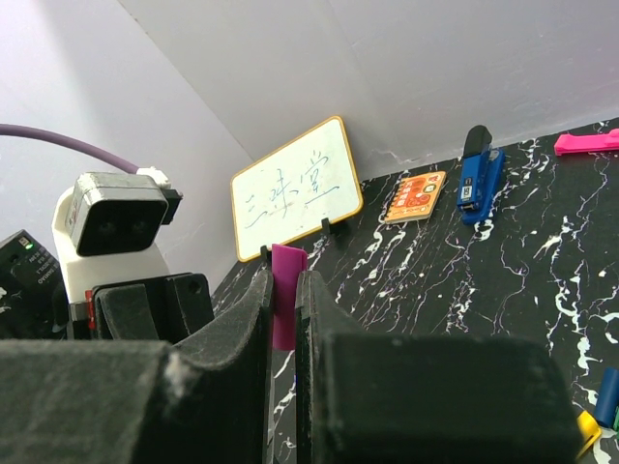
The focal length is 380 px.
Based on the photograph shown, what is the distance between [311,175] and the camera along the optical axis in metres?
0.731

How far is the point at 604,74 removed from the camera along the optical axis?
18.44 inches

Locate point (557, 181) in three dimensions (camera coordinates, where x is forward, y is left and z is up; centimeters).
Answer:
(45.7, -30.0, 6.6)

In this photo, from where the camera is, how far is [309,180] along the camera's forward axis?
731mm

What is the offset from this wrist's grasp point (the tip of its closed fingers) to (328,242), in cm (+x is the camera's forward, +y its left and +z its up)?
(53.9, -4.1, 0.5)

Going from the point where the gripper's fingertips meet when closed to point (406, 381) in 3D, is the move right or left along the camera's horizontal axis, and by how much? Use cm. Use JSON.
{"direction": "right", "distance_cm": 1.6}

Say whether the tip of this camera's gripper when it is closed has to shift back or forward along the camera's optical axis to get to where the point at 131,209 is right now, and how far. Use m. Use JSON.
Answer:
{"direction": "forward", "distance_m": 0.049}

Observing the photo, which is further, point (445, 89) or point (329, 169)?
point (329, 169)

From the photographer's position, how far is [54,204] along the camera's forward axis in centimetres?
67.9

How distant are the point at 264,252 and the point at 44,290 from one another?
514 mm

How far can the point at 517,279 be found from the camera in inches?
15.46

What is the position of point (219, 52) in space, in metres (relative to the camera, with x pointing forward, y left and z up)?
(0.767, 0.185, 0.371)

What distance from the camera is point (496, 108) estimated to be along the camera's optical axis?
56.6 centimetres

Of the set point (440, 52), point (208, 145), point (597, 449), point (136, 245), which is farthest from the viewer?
point (208, 145)

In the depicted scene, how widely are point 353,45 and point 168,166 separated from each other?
0.458 m

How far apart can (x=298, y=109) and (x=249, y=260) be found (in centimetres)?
32.5

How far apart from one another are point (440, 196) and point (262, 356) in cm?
54.6

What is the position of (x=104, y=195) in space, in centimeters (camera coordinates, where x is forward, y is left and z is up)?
(18.5, 10.1, 2.0)

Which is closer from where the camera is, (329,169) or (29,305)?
(29,305)

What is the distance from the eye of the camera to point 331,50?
0.643 metres

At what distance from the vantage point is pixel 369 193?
0.727 m

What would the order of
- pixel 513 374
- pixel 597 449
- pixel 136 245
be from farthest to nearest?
pixel 597 449
pixel 136 245
pixel 513 374

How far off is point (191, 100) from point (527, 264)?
0.768 metres

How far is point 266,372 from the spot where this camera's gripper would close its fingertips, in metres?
0.060

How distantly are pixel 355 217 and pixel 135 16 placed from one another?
2.091 ft

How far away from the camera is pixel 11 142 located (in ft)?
2.112
